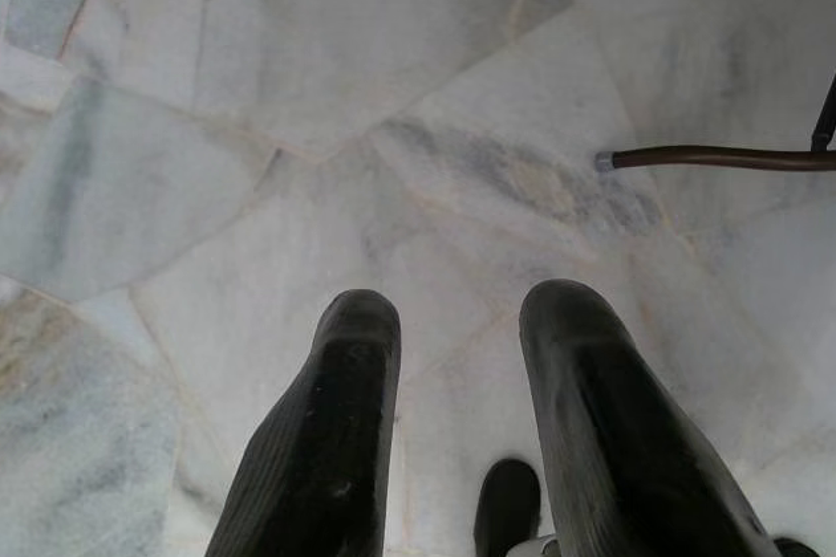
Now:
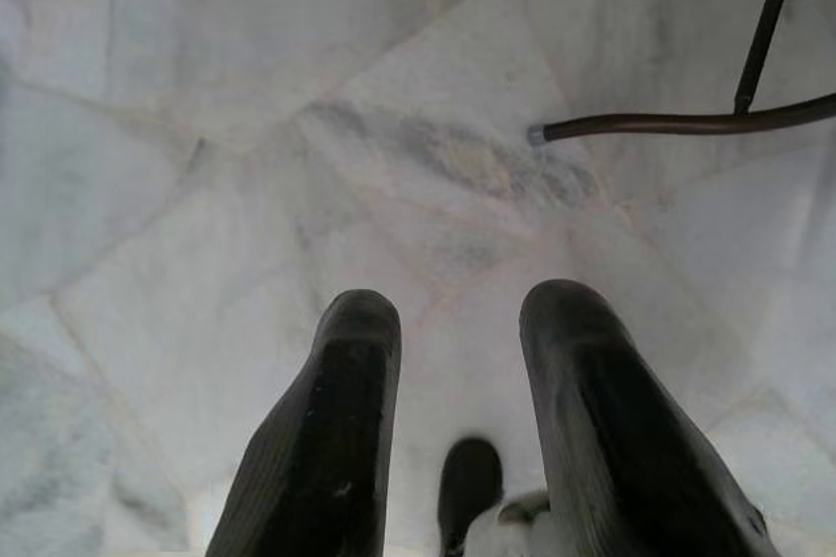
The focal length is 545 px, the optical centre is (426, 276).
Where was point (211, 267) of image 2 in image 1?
[281, 271]
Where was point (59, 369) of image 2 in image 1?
[133, 358]
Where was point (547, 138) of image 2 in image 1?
[614, 165]
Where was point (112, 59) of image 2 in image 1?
[199, 69]
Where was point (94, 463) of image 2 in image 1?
[160, 451]
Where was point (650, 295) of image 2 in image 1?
[711, 326]
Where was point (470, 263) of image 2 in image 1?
[531, 283]
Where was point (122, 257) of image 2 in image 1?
[198, 257]
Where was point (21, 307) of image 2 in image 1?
[103, 297]
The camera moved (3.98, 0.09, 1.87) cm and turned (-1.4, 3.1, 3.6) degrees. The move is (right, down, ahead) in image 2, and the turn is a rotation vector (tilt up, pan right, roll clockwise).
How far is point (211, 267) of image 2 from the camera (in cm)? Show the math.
Match in image 1: (281, 271)
Lens distortion: small
Without the rotation = (281, 271) rotated by (1.4, -3.1, -3.6) degrees = (248, 268)
Shift in x = 248 − 211 = 37 px
Pixels from centre = 248 − 426 = -178 px
Depth = (focal length × move right − pixels from centre × move ahead) ÷ shift = (545 × 3.98 − (-178) × 1.87) ÷ 37 = (2169.1 − (-332.86)) ÷ 37 = 2501.96 ÷ 37 = 67.6 cm
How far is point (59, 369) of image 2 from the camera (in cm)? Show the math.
Match in image 1: (133, 358)
Lens distortion: small
Without the rotation = (133, 358) rotated by (1.4, -3.1, -3.6) degrees = (101, 366)
Shift in x = 101 − 59 = 42 px
Pixels from centre = 101 − 426 = -325 px
Depth = (focal length × move right − pixels from centre × move ahead) ÷ shift = (545 × 3.98 − (-325) × 1.87) ÷ 42 = (2169.1 − (-607.75)) ÷ 42 = 2776.85 ÷ 42 = 66.1 cm
